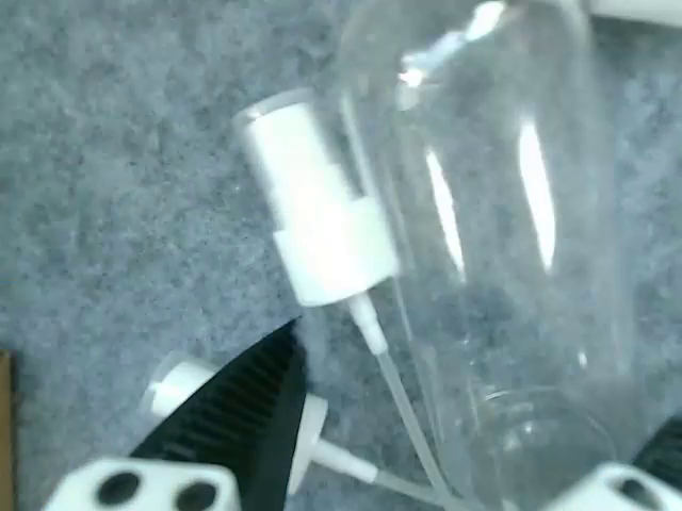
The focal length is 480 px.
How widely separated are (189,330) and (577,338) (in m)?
0.10

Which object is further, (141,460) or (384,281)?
(384,281)

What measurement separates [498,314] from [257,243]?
65mm

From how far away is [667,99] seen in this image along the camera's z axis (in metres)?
0.11

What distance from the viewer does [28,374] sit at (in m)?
0.14

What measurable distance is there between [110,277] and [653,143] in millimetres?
139

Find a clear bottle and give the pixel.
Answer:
(501, 244)

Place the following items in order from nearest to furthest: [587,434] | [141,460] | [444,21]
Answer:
[141,460]
[444,21]
[587,434]

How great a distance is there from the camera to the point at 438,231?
11.9cm

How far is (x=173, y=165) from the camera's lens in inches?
4.79

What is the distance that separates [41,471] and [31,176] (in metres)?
0.09

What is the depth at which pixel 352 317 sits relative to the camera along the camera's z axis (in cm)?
12.7

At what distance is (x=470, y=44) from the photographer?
10.8cm

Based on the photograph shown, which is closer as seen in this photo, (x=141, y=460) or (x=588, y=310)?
(x=141, y=460)

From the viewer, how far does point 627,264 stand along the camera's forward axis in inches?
4.58

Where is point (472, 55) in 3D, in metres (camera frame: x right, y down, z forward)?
(0.030, -0.044, 0.108)

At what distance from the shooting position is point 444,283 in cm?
12.2

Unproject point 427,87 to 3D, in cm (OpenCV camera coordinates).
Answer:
(2.0, -3.8, 11.1)
